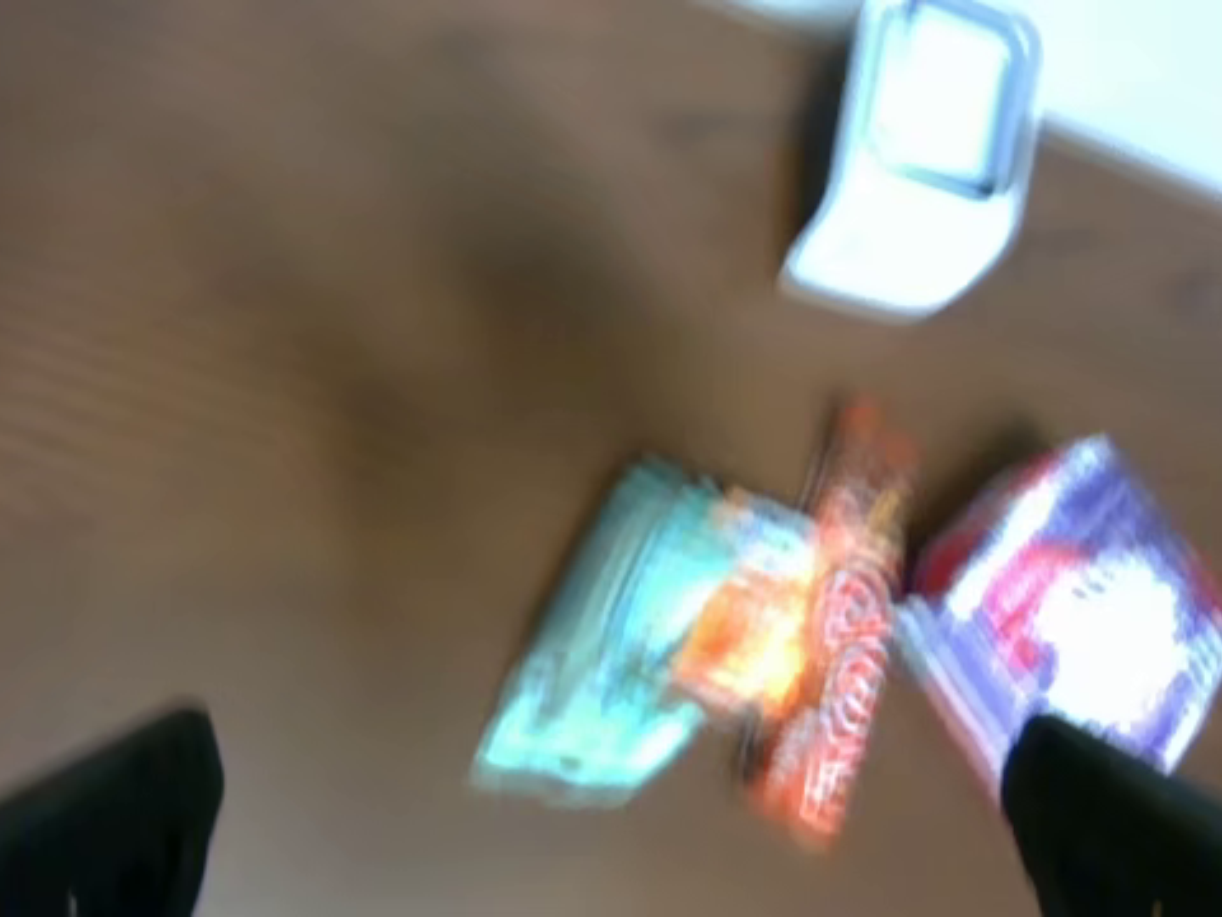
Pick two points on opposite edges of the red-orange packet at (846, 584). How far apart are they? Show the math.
Actual size ≈ 18.3 cm
Edges: (787, 827), (885, 431)
Size in the image = √((885 - 787)² + (827 - 431)²) = 408 px
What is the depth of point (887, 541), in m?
0.36
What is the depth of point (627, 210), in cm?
38.3
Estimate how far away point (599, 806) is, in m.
0.31
